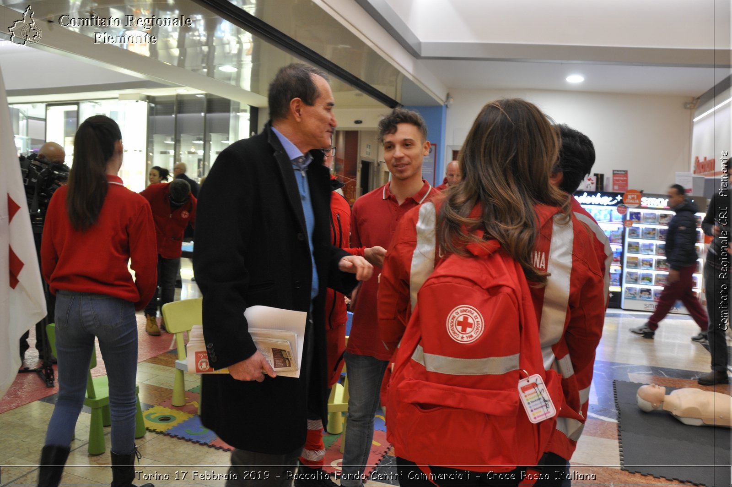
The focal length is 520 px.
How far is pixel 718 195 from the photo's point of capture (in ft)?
18.9

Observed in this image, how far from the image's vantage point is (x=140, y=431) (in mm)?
3369

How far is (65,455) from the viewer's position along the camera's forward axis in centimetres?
241

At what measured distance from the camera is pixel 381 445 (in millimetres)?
3385

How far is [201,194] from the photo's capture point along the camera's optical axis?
1.53m

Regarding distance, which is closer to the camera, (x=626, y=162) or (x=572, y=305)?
(x=572, y=305)

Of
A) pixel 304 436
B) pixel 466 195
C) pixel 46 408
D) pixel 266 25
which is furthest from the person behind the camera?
pixel 266 25

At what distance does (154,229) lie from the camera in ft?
8.23

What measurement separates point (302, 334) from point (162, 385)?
3.26 m

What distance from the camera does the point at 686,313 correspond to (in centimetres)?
955

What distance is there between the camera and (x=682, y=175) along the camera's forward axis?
8852 millimetres

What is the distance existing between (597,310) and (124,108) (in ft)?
35.7

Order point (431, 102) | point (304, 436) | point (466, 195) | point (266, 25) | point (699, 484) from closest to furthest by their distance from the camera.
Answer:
point (466, 195) → point (304, 436) → point (699, 484) → point (266, 25) → point (431, 102)

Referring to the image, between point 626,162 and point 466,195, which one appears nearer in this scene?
point 466,195

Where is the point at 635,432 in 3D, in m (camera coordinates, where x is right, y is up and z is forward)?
(2.02, -1.42, 3.92)

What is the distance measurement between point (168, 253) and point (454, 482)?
212 inches

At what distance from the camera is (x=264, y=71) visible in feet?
24.1

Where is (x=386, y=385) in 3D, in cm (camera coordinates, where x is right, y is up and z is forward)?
(6, -38, 142)

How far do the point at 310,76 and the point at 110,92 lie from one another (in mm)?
9422

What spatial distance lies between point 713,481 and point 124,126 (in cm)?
1086

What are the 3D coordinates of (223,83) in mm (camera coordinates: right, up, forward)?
(-2457, 2752, 9016)

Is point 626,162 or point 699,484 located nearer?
point 699,484

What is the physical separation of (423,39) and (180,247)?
15.2 ft
